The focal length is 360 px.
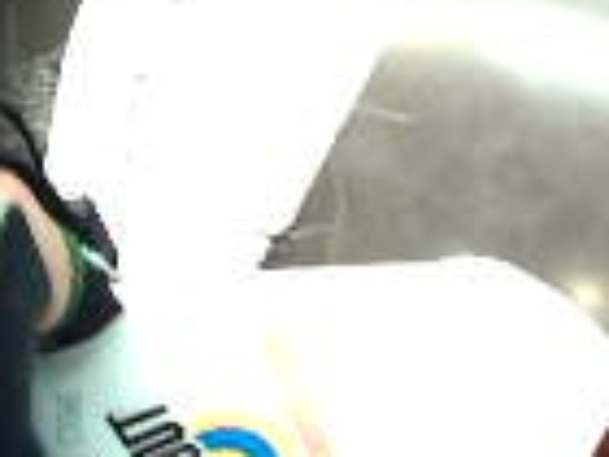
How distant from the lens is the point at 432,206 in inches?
9.84

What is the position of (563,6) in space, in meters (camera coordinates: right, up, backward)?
(0.190, 0.180, -0.190)

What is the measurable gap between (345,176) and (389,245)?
61 mm

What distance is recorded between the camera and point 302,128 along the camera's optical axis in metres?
0.244

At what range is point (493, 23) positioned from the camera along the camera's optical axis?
0.679ft

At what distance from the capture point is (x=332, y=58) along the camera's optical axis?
0.751 ft

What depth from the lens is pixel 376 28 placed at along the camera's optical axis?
0.221 metres

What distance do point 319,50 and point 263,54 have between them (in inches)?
1.61

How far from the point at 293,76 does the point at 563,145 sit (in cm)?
21.5

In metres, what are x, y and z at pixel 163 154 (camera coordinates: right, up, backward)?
(-0.115, 0.052, -0.271)

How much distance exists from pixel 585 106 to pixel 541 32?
73mm

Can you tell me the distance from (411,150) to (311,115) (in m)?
0.075

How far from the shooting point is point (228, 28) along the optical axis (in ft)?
0.774

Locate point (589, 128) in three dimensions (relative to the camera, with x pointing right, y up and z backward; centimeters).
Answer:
(22.4, 8.0, -21.2)

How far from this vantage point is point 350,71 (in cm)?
22.9

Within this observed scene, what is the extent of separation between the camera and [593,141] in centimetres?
21.4

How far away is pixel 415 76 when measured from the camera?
22.9 cm

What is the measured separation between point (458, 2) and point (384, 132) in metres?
0.114
